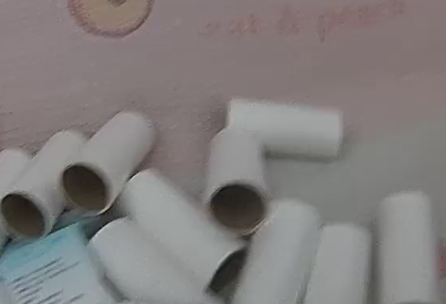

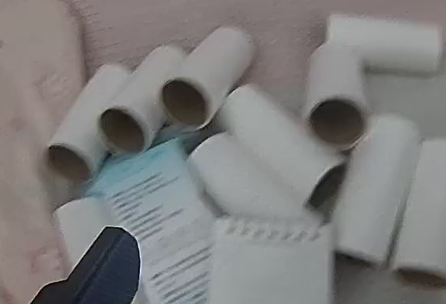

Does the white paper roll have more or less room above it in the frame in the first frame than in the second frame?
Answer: more
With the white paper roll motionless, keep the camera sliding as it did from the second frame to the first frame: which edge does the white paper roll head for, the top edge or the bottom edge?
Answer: the bottom edge
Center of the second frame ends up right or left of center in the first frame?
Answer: left
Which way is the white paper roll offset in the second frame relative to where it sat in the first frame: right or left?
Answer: right
